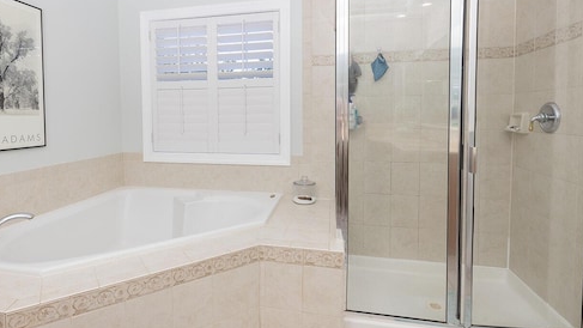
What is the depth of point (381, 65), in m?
1.962
